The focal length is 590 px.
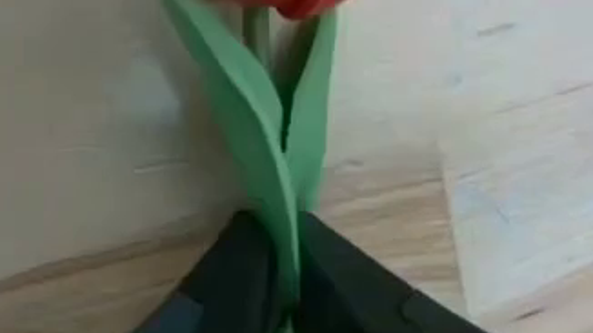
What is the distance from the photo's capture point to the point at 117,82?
83 millimetres

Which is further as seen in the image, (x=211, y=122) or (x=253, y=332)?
(x=211, y=122)

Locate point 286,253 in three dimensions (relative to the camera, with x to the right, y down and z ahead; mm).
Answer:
(-2, 13, 93)

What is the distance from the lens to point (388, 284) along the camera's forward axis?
0.256 ft

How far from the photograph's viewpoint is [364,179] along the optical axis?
0.102 meters

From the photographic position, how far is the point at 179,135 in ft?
0.290

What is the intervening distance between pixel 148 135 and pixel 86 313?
1.14 inches

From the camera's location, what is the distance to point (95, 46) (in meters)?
0.081

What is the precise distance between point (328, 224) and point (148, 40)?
0.140 feet

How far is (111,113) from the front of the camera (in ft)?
0.275

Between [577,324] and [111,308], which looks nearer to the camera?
[111,308]

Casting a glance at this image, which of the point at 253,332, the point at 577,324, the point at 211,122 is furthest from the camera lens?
the point at 577,324

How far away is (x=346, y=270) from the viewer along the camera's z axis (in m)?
0.082

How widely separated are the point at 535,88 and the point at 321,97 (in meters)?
0.042

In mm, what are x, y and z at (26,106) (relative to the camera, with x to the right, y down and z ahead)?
(-38, -8, 79)

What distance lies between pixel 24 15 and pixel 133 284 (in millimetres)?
43

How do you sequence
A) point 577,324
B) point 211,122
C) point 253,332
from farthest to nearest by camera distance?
point 577,324 > point 211,122 > point 253,332

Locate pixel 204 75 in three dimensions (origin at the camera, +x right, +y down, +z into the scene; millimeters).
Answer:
(-14, -14, 87)

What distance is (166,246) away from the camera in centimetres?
9.1

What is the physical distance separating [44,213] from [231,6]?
4.2 centimetres

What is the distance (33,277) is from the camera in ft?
0.276
